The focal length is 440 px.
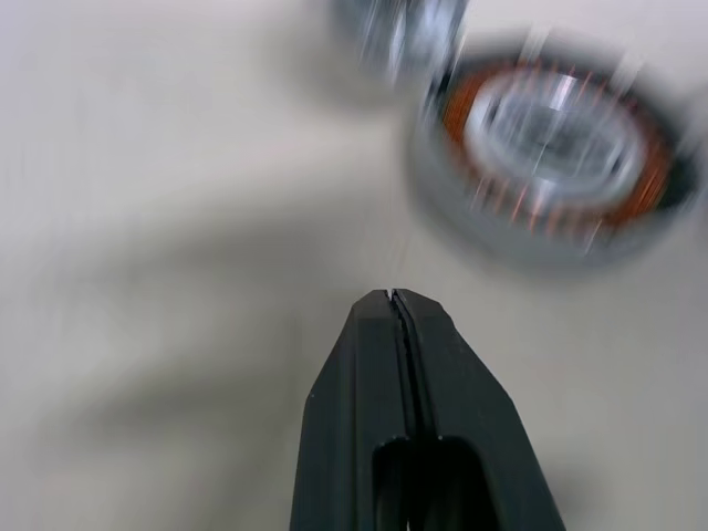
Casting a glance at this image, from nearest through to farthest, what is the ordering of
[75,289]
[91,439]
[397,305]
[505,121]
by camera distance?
1. [397,305]
2. [91,439]
3. [75,289]
4. [505,121]

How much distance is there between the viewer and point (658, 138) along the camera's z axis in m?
0.153

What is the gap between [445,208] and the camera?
13.8 cm

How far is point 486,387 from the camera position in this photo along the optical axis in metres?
0.066

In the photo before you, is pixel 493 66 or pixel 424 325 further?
pixel 493 66

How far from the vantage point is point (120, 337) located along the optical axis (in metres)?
0.121

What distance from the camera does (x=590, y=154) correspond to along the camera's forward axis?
146 mm

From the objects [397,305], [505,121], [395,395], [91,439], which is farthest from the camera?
[505,121]

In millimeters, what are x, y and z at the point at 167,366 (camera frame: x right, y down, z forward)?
(-50, 27, 118)

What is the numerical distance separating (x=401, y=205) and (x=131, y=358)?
0.098 meters

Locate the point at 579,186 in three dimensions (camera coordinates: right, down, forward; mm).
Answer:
(71, -25, 137)

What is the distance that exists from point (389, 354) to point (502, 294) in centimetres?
8.2

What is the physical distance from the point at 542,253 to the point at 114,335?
12.6cm

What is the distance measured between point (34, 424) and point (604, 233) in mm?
162

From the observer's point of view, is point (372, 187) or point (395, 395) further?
point (372, 187)

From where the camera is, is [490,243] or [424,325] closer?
[424,325]

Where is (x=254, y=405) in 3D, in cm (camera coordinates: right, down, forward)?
(-2.6, 3.6, 11.2)

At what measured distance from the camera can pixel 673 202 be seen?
0.136m

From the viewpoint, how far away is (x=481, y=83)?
16.4cm

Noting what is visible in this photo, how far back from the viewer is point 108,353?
119 mm

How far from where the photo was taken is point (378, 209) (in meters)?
0.154

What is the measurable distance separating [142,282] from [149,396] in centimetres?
3.6

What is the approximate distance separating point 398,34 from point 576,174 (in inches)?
2.85
